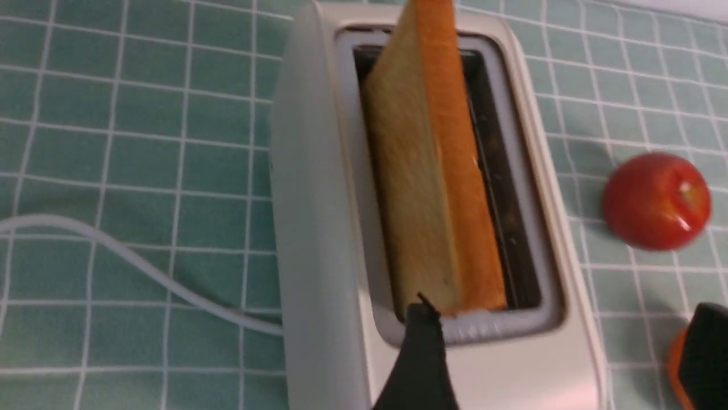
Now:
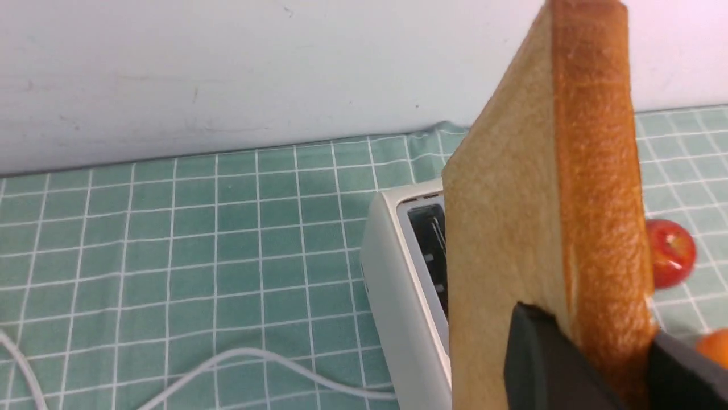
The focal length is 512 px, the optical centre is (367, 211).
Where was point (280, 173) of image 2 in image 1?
out of view
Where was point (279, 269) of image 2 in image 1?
[144, 105]
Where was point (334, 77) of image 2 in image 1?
out of view
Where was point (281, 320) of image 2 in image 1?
[133, 183]
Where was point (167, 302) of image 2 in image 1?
out of view
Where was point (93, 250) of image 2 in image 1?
out of view
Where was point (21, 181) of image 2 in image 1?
out of view
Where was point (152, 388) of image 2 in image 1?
out of view
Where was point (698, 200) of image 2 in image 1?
[713, 146]
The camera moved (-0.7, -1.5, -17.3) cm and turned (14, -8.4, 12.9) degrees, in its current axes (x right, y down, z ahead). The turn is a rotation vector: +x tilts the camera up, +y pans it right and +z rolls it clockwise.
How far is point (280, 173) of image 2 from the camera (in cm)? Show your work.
Same point in image 1: out of view, so can't triangulate
Depth ≈ 61.7 cm
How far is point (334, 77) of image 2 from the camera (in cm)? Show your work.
Same point in image 1: out of view, so can't triangulate
Depth ≈ 53.4 cm
